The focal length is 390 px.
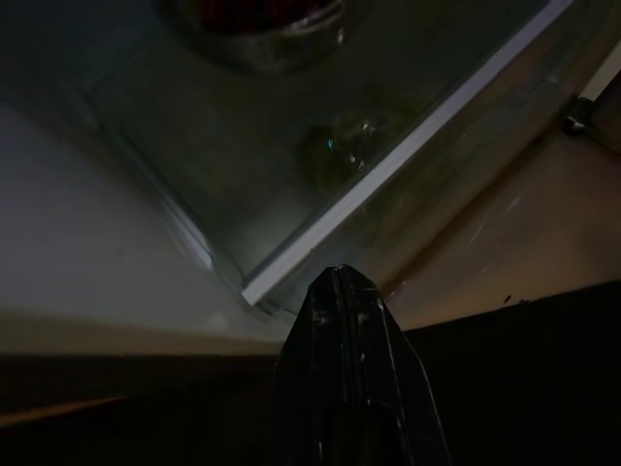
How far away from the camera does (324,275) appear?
0.312 feet

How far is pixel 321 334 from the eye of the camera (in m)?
0.079

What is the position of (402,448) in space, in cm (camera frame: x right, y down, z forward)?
(1.4, 3.4, 6.1)

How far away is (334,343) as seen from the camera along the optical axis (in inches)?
3.01

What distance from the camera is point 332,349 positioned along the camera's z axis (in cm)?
7.5

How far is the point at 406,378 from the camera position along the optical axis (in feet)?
0.229

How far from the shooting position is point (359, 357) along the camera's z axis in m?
0.073

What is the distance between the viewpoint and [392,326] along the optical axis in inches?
3.14

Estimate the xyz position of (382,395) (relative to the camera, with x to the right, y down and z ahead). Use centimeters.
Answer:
(1.2, 2.8, 6.7)

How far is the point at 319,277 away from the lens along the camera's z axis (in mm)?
95

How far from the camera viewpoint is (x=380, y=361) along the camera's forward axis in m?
0.072
